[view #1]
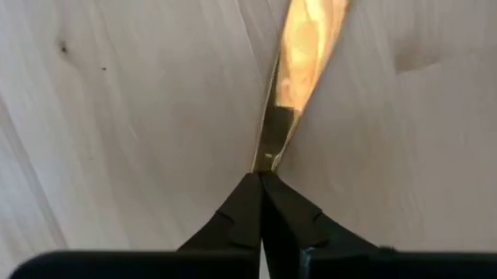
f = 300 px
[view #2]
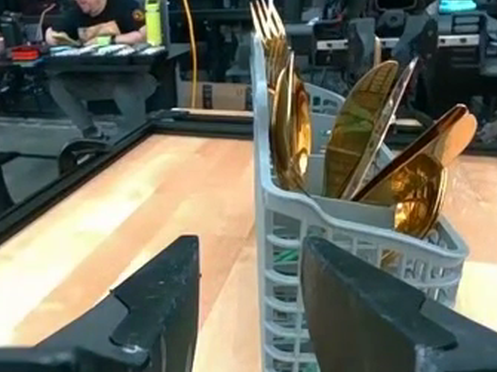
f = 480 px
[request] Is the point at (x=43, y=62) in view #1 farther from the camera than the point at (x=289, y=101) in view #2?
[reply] No.
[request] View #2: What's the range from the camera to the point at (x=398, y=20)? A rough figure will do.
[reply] 55 centimetres.
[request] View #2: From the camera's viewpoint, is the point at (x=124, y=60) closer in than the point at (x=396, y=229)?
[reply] No.
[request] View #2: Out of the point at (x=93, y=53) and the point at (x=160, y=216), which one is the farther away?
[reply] The point at (x=93, y=53).
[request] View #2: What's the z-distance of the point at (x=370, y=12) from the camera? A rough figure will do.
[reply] 57 centimetres.
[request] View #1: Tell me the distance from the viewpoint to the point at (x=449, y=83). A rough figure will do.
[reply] 11 centimetres.
